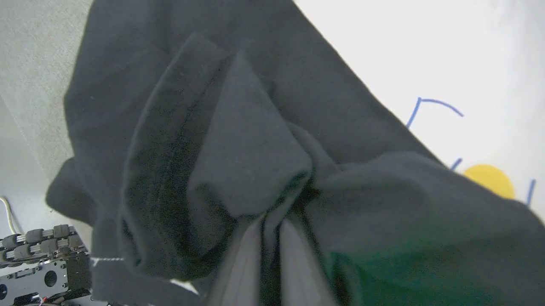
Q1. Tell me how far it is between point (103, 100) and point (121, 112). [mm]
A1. 14

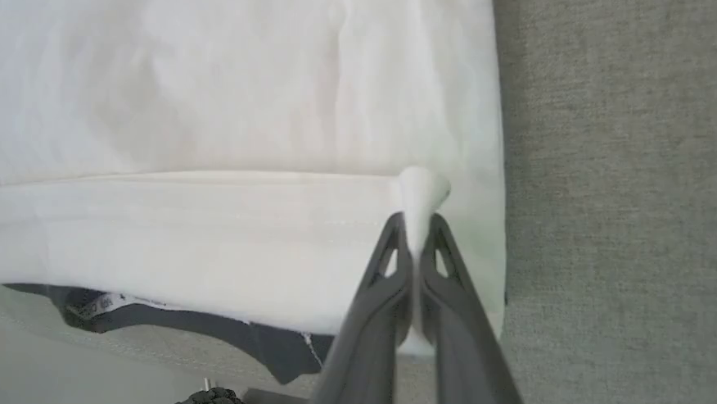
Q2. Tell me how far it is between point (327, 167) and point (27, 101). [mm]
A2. 171

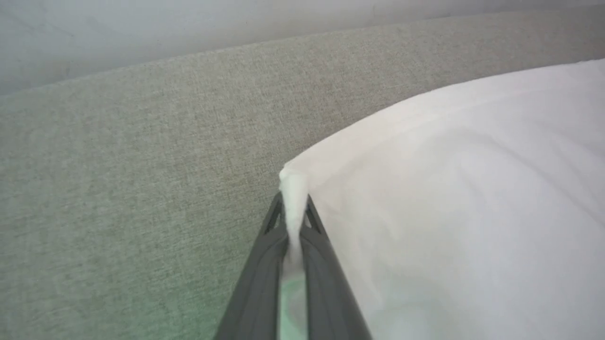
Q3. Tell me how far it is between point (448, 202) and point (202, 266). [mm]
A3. 126

